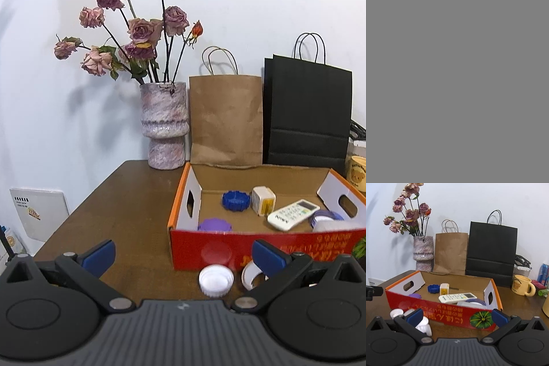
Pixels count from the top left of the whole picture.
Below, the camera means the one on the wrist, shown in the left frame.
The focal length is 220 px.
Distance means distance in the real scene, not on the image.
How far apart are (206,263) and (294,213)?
18.7 centimetres

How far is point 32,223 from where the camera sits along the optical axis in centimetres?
94.1

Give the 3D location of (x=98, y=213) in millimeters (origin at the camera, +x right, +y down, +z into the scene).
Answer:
(-168, 60, 397)

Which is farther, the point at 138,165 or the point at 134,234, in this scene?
the point at 138,165

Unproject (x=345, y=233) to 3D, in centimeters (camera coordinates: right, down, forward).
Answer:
(20.6, 6.2, 20.9)

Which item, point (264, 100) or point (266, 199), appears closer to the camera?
point (266, 199)

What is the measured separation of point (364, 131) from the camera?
466 millimetres

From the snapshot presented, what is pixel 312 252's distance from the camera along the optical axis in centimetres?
22.7

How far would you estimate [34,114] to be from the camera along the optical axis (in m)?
0.694

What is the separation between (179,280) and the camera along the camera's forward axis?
249mm

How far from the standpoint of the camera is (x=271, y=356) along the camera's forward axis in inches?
1.38

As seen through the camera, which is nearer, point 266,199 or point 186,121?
point 266,199

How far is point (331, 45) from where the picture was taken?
45.0 centimetres

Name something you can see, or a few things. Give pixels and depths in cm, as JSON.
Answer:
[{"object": "wooden table", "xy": [127, 208], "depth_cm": 41.1}, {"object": "red cardboard box", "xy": [297, 242], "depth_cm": 22.1}]

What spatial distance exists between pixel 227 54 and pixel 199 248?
549 millimetres

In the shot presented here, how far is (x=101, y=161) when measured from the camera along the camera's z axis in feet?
2.426

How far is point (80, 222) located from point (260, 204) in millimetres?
333

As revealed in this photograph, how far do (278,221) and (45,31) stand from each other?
0.964 metres
